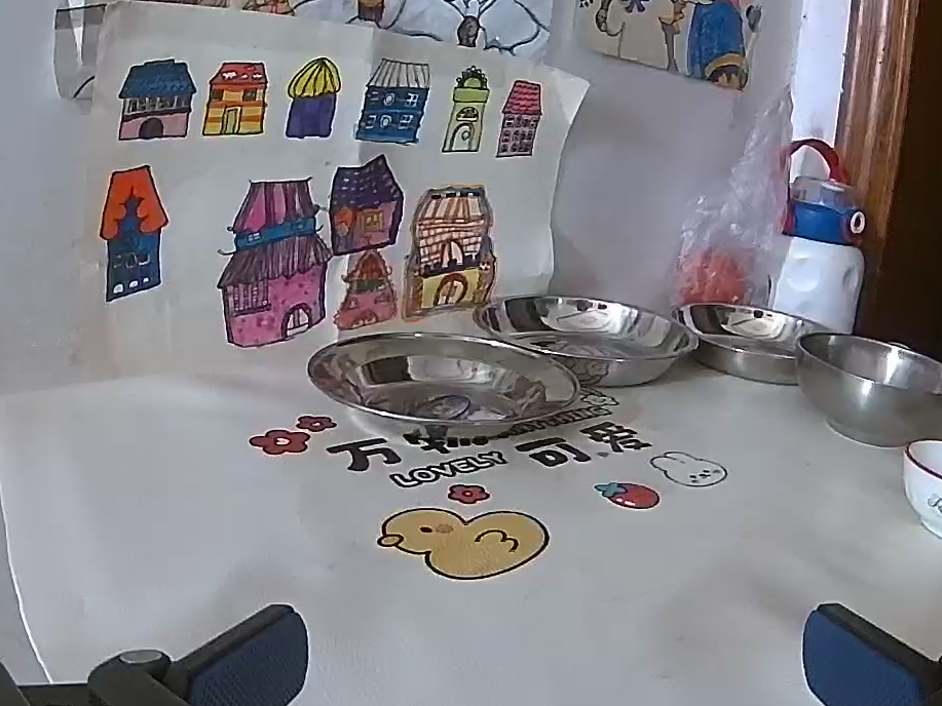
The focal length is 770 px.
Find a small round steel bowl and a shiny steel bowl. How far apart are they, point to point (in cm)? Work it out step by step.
Small round steel bowl: at (880, 393), depth ~ 46.2 cm
Shiny steel bowl: at (441, 384), depth ~ 48.3 cm
Gap across the image ~ 28.1 cm
Depth gap = 48.3 - 46.2 = 2.1 cm
Straight-line distance = sqrt(gap across the image**2 + depth gap**2) = sqrt(28.1**2 + 2.1**2) = 28.2 cm
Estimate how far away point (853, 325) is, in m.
0.808
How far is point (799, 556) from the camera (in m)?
0.343
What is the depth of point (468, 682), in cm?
24.3
